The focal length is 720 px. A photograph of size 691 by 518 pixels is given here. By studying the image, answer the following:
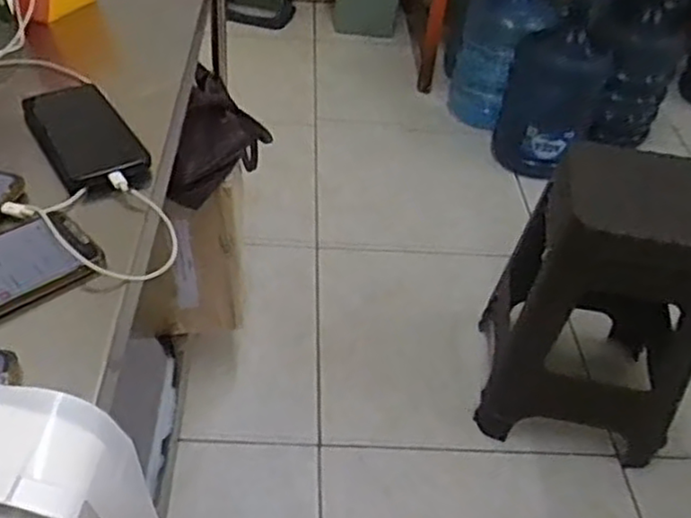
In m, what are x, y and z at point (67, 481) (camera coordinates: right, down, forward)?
(-0.172, 0.138, 0.433)

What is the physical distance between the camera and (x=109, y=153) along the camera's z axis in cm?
65.8

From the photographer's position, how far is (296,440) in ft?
4.711

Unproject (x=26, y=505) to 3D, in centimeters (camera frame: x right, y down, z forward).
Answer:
(-18.9, 14.7, 41.3)

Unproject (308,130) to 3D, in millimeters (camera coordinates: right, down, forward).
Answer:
(-121, -408, 2298)

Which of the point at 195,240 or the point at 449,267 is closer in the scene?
the point at 195,240

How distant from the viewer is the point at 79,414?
0.461m

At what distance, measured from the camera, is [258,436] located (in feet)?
4.721

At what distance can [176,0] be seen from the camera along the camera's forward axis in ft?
3.905

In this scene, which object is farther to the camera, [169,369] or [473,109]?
[473,109]

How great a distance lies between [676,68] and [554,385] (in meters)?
1.330

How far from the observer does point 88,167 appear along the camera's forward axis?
651mm

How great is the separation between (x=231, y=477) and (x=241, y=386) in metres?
0.237

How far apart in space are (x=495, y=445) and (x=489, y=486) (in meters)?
0.101

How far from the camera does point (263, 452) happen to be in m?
1.401

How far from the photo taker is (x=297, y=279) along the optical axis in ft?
5.533

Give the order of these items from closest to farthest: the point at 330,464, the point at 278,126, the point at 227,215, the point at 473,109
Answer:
the point at 227,215 → the point at 330,464 → the point at 278,126 → the point at 473,109

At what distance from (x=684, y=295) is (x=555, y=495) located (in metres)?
0.446

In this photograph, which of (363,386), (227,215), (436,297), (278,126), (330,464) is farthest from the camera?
(278,126)

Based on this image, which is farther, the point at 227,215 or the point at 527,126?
the point at 527,126

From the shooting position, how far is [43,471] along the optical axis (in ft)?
1.410

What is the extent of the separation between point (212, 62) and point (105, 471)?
4.649 ft

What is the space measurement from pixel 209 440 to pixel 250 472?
0.114 m
